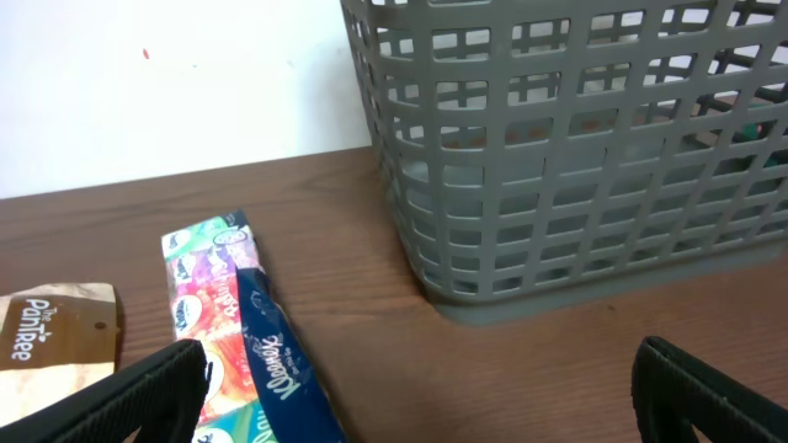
The arm must reach the long Kleenex tissue pack at (266, 401), starting from the tan Pantree pouch at (58, 318); which direction across the image is that, right or left?
Answer:
right
Subtracting the camera distance of the long Kleenex tissue pack at (266, 401) from that of the tan Pantree pouch at (58, 318), is the result positive or negative?
Answer:
positive
Suppose a hand presses on the camera-view left side of the tan Pantree pouch at (58, 318) and shoves it sideways; will the tan Pantree pouch at (58, 318) go away from the gripper or toward the gripper?
Answer:
toward the gripper
